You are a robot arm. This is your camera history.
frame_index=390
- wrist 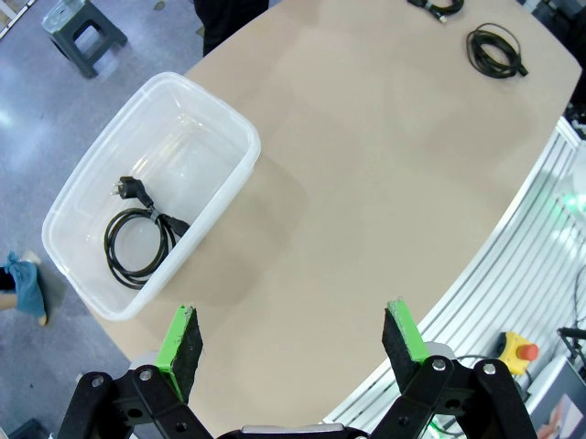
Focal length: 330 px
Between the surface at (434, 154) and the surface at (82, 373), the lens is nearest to the surface at (434, 154).
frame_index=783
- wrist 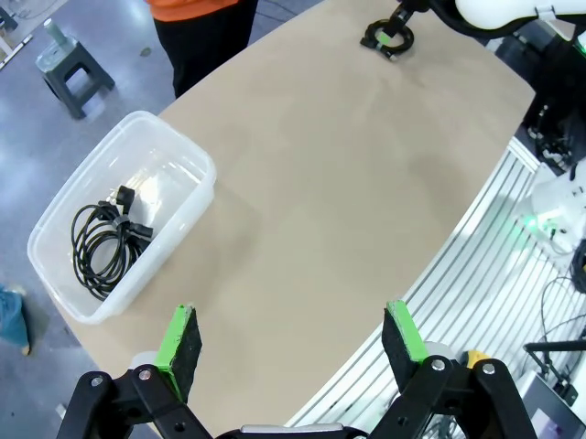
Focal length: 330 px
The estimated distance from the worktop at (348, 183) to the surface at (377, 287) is 0.196 m.
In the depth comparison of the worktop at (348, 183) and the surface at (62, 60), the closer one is the worktop at (348, 183).
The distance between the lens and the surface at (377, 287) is 0.551 m.
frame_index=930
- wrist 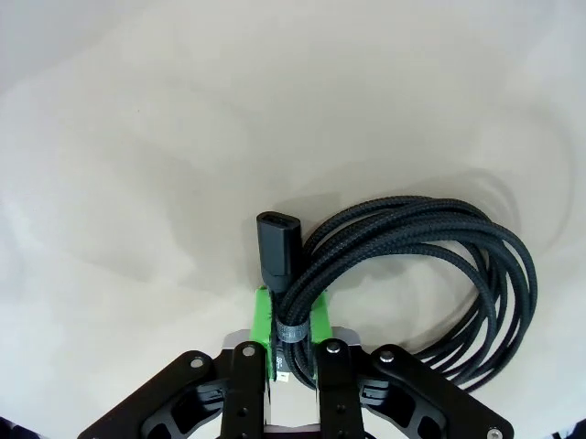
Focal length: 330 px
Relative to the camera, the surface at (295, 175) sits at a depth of 0.127 m.
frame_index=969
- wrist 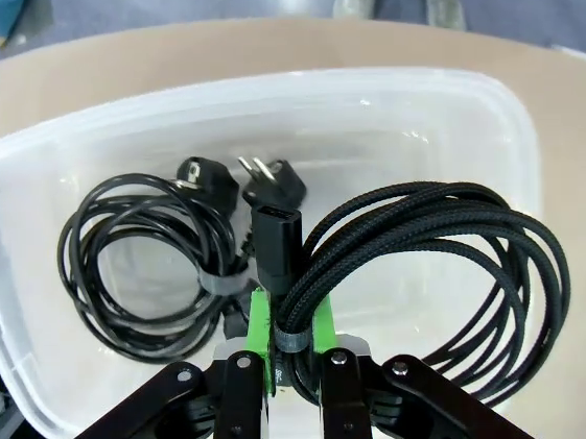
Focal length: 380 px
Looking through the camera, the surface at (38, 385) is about 0.211 m away.
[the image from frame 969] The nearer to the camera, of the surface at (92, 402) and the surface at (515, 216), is the surface at (515, 216).
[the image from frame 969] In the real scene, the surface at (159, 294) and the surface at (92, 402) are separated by 0.177 m, point to point.
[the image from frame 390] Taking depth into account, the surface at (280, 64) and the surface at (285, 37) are 0.068 m apart.
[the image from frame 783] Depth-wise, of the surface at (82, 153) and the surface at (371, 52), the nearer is the surface at (371, 52).
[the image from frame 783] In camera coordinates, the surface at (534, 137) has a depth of 1.643 m.
